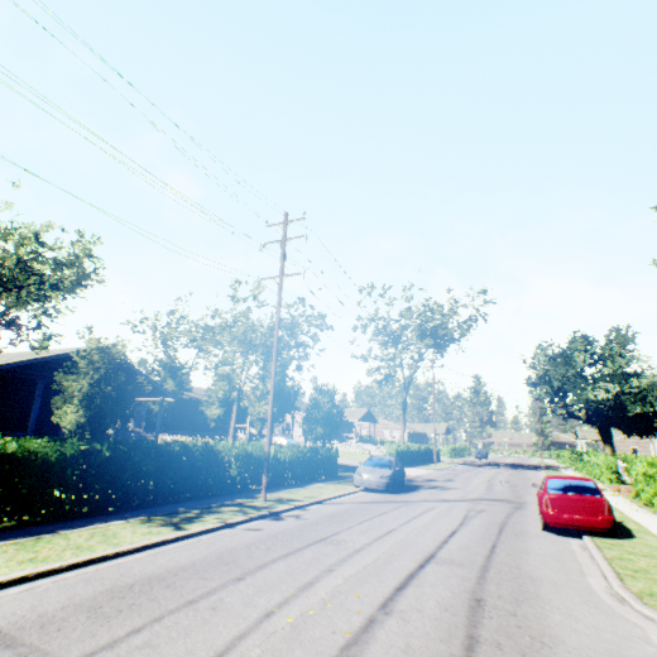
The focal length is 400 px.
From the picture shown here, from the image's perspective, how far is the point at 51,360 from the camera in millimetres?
19560

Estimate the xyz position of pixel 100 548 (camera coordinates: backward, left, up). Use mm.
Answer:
(-8044, 4617, -4476)

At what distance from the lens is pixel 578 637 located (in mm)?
5572

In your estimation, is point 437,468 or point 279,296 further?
point 437,468

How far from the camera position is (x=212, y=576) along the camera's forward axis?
23.4ft

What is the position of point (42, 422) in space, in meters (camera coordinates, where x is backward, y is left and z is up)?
(-23.58, 16.99, -5.65)

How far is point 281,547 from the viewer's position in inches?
364

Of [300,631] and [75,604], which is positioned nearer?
[300,631]

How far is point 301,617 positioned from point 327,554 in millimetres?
3341

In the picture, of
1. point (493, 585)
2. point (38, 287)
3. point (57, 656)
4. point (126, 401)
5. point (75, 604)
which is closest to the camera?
point (57, 656)

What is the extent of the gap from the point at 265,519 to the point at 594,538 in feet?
30.8

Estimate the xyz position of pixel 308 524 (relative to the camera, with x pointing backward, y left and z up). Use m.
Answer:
(-11.80, 0.59, -5.79)

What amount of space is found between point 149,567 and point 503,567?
23.6 ft

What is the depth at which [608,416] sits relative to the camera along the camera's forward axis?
41815 millimetres

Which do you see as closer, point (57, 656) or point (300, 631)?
point (57, 656)

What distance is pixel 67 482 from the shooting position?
35.2 ft

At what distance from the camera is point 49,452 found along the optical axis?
34.0ft

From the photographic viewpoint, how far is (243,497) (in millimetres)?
15598

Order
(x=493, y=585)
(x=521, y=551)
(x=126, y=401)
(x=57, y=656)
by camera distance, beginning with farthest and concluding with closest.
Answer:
(x=126, y=401) → (x=521, y=551) → (x=493, y=585) → (x=57, y=656)

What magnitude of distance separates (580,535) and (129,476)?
45.0ft

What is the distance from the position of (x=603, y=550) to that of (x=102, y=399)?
17611mm

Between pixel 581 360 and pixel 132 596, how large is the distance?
44.1 meters

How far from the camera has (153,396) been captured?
83.1ft
